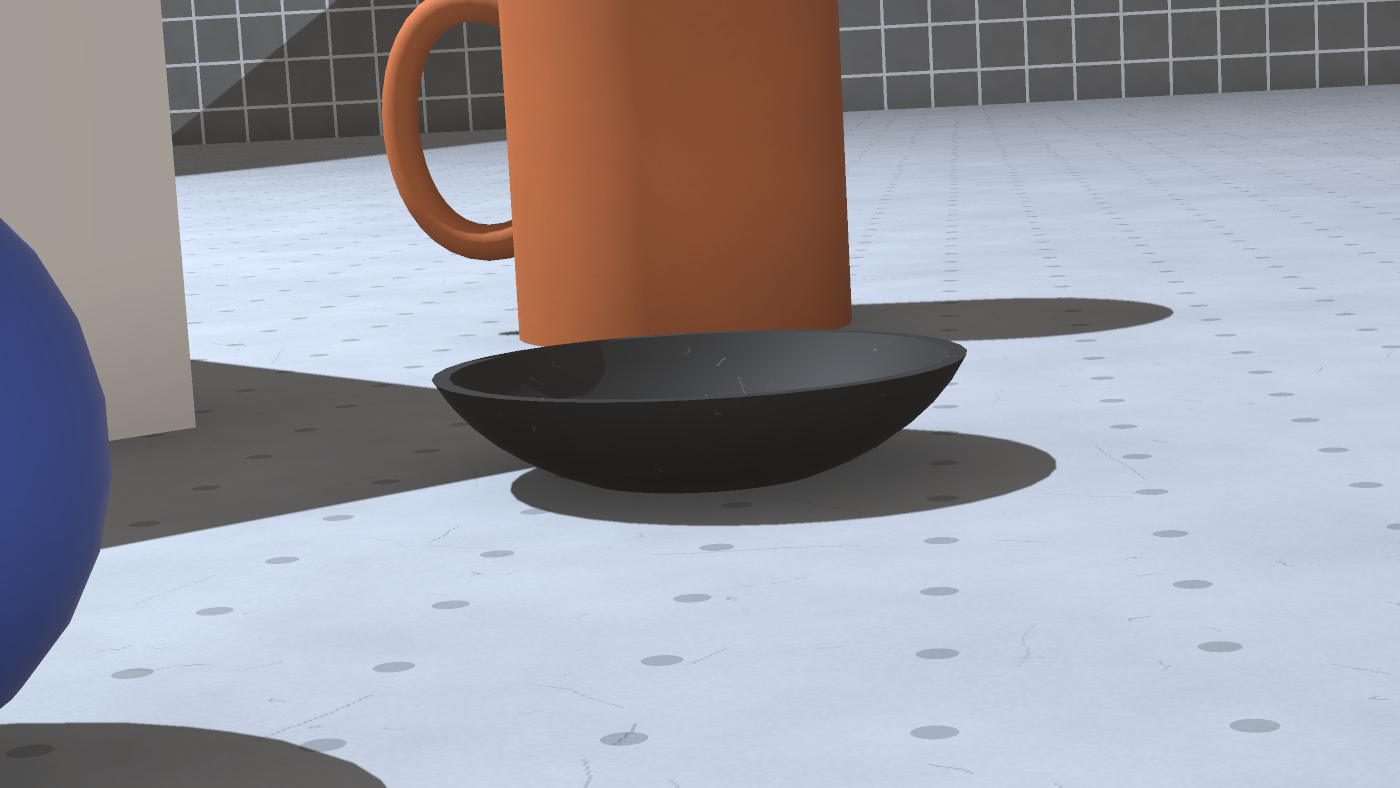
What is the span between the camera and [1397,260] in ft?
2.38

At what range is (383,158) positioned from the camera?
216.4cm

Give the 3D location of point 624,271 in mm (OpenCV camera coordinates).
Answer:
(-19, -31, 599)

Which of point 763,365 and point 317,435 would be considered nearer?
point 763,365

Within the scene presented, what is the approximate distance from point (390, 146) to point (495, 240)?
0.128ft

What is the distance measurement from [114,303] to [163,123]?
0.04m

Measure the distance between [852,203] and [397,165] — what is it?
0.52 metres

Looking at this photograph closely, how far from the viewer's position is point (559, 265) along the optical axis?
609 mm

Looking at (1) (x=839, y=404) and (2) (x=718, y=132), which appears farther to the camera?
(2) (x=718, y=132)

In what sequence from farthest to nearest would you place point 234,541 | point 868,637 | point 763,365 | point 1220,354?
point 1220,354 → point 763,365 → point 234,541 → point 868,637

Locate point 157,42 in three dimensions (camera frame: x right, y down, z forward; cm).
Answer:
(-11.3, -7.3, 49.3)

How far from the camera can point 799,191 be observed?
607 mm

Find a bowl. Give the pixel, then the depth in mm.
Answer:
(701, 426), 373 mm

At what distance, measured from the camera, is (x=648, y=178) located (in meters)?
0.59

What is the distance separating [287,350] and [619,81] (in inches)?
4.85

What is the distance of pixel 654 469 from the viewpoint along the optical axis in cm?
38.4

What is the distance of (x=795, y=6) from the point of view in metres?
0.60

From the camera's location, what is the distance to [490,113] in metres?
3.05
